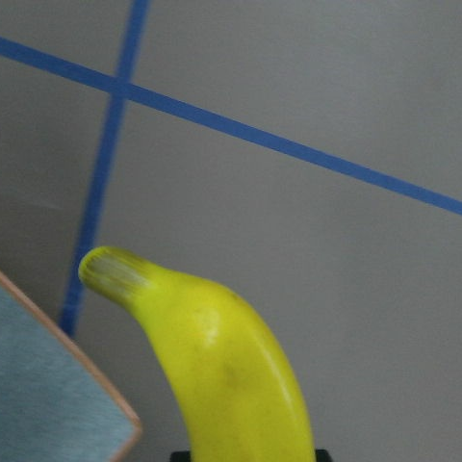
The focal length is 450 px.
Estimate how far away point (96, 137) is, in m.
0.275
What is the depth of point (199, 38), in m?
0.289
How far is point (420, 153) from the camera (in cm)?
33.8
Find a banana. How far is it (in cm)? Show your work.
Pixel: (224, 365)
Endpoints: (167, 378), (262, 319)
Apparent size = √((262 − 167)² + (378 − 319)²) = 112 px
Real size ≈ 3.7 cm
Distance from the camera = focal length × real size / apparent size = 450 × 3.7 / 112 = 14.9 cm
